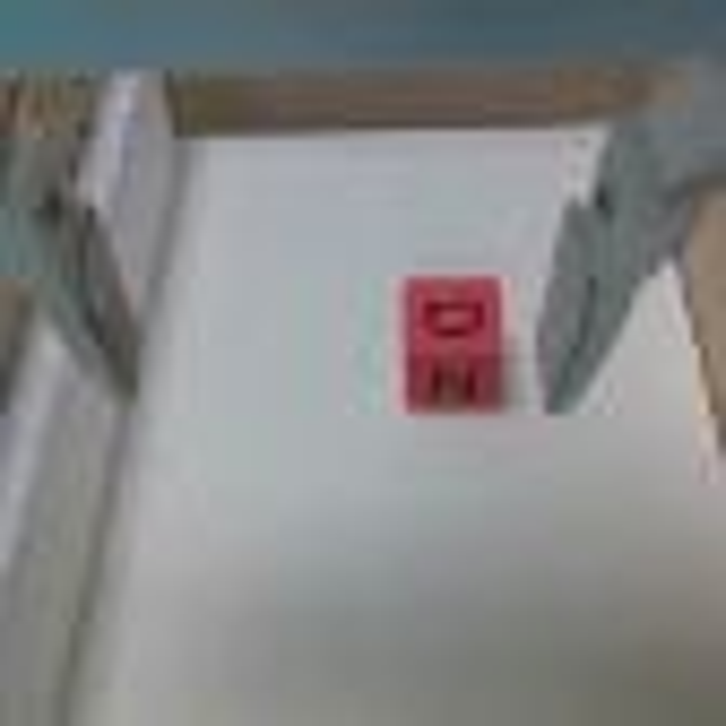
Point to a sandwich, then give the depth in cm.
There isn't a sandwich in this view.
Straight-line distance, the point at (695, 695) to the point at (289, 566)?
approx 13.1 centimetres
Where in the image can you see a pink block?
(462, 350)
